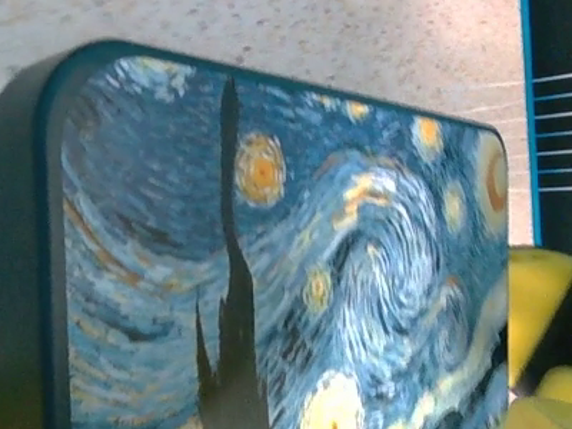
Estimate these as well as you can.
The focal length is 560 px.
depth check: the spot at (389, 389) beyond the spot at (206, 192)? True or false? -> true
What distance separates the spot at (226, 308) from the camera? -> ~8.7 centimeters
What's the range from the camera to the spot at (37, 356)? -> ~6.5 centimeters
Find the distance between the spot at (552, 395) and the camera. -> ~13.8 centimeters
From where the camera stands, is the spot at (203, 398) or the spot at (311, 316) closer? -> the spot at (203, 398)
